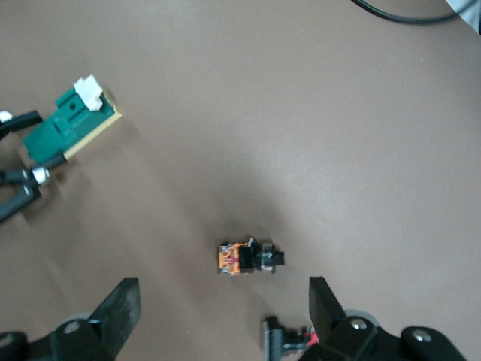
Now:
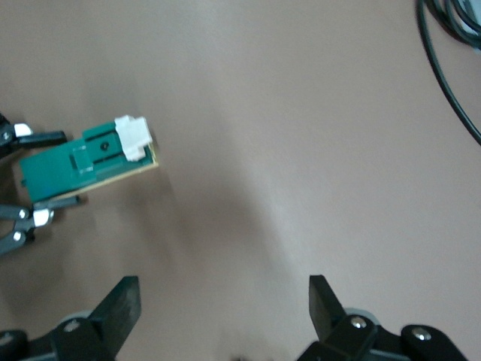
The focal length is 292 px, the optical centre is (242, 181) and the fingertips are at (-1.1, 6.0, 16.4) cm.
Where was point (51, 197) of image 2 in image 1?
[50, 160]
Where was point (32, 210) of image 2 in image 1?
[31, 169]
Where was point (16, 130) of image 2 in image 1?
[1, 117]
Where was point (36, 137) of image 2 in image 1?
[16, 119]
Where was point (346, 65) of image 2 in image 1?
out of view
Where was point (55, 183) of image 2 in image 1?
[50, 148]
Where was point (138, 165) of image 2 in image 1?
[103, 116]
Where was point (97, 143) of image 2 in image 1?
[66, 106]
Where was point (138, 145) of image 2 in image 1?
[94, 96]
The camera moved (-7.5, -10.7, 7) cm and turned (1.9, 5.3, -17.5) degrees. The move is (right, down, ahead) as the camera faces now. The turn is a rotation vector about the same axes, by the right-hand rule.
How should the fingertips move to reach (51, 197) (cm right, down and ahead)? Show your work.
Match in image 1: (50, 160)
Lens distortion: small
With the camera's turn undone = (50, 160) rotated by (-1.9, -5.3, 17.5) degrees = (25, 104)
Shift in y = 104 - 197 = -93 px
Pixels from centre = 104 - 181 = -77 px
Depth = (focal length * move down - pixels from centre * move ahead) / shift = (292 * (-10.7) - (-77) * 7) / (-93) = (-3124.4 - (-539)) / (-93) = -2585.4 / (-93) = 27.8 cm
Right of the camera: about -18.5 cm
Down from the camera: about 1.5 cm
From the fingertips = (right, down, depth) - fingertips = (-18.5, 1.5, 27.8) - (-1.1, 6.0, 16.4) = (-17.4, -4.5, 11.4) cm
Would the fingertips close on that exact spot? no
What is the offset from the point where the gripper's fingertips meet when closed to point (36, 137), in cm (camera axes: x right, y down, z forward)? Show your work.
Match in image 1: (16, 119)
Lens distortion: small
With the camera's turn undone = (16, 119) rotated by (-1.9, -5.3, 17.5) degrees = (3, 51)
Shift in y = 51 - 137 = -86 px
Pixels from centre = 51 - 181 = -130 px
Depth = (focal length * move down - pixels from centre * move ahead) / shift = (292 * (-10.7) - (-130) * 7) / (-86) = (-3124.4 - (-910)) / (-86) = -2214.4 / (-86) = 25.7 cm
Right of the camera: about -18.4 cm
Down from the camera: about -4.0 cm
From the fingertips = (right, down, depth) - fingertips = (-18.4, -4.0, 25.7) - (-1.1, 6.0, 16.4) = (-17.3, -10.0, 9.3) cm
Would the fingertips close on that exact spot? no
